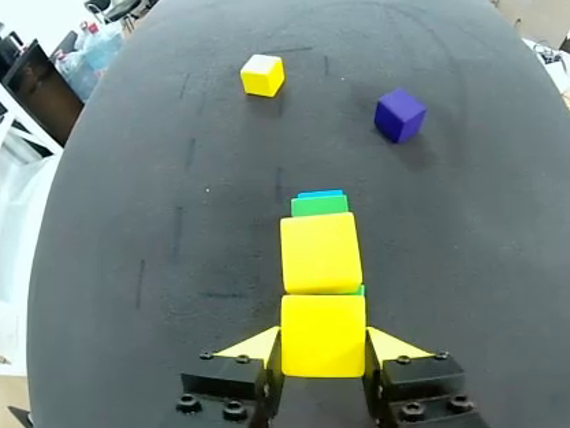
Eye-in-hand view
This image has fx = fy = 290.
What distance is the yellow cube at [323, 334] from the camera at?
1) 10.2 centimetres
2) 4.9 centimetres
Answer:
1)
To pick up the yellow cube at [323, 334], how wide is it across?
1) 3.3 centimetres
2) 5.9 centimetres
Answer:
1)
